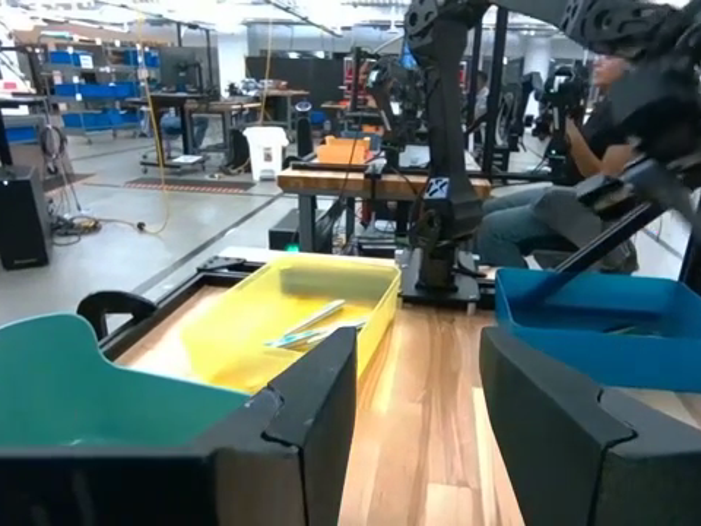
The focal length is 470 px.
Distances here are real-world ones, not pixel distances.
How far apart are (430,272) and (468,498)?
38.0cm

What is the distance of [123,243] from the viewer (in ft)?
11.464

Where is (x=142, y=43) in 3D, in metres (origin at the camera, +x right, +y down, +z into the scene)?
(-2.152, -2.282, 5.038)

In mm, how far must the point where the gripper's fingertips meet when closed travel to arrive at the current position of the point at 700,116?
382

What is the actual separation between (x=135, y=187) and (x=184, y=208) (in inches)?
41.87

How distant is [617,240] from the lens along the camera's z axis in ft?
2.057

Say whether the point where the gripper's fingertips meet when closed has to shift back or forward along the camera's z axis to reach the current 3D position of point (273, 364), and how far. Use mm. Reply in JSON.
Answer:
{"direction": "forward", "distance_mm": 360}

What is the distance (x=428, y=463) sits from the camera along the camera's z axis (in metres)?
0.401

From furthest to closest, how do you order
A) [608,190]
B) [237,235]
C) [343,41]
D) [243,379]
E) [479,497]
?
[343,41], [237,235], [243,379], [608,190], [479,497]

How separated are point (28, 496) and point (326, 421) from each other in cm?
3.9

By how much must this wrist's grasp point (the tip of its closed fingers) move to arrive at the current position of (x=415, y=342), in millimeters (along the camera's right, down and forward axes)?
(66, 82, 492)

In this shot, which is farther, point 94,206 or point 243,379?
point 94,206

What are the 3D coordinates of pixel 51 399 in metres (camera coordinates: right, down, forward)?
(-0.247, 0.113, 0.404)

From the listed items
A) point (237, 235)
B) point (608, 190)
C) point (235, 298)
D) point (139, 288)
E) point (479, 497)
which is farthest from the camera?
point (237, 235)

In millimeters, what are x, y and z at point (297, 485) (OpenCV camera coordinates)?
(-6, 26, 54)

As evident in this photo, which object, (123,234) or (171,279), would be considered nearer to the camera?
(171,279)

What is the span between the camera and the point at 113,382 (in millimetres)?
410

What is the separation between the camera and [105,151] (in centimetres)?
575.1

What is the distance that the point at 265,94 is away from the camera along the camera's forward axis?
16.712ft

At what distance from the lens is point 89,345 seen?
413 mm

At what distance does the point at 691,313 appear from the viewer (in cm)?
57.0

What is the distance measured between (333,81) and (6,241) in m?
3.291

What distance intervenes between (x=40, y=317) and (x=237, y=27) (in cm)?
540.5

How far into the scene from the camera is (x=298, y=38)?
5.015 m

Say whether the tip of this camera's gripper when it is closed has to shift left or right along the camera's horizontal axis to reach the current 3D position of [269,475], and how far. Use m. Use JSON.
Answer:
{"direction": "left", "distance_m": 0.025}

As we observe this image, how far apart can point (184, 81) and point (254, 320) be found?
522.4cm

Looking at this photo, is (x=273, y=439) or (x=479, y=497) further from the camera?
(x=479, y=497)
